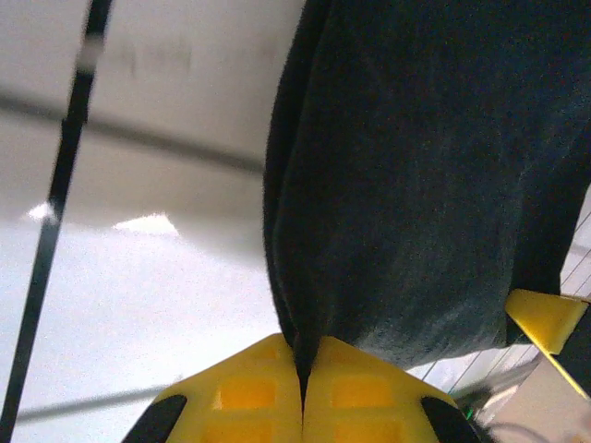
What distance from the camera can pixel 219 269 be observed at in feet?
0.419

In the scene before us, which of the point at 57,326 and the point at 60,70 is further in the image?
the point at 57,326

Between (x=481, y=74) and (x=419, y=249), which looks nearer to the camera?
(x=481, y=74)

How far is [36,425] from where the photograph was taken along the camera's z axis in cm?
12.2

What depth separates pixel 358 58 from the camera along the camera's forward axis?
10.7 cm

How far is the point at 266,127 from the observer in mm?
107

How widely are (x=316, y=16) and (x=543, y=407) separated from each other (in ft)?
2.649

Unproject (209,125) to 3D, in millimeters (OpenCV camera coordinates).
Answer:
(-23, -26, 98)

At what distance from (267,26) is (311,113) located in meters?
0.027

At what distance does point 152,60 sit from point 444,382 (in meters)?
0.397

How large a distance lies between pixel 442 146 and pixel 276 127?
0.250 ft

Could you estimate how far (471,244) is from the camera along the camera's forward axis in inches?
7.66

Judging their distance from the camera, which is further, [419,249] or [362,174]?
[419,249]

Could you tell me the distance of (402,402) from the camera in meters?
0.062

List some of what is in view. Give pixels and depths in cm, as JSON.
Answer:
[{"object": "cloth", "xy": [416, 185], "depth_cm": 14.7}]

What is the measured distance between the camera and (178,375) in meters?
0.147

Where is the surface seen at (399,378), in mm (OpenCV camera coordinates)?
(20, 30, 70)

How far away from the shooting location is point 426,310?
7.69 inches
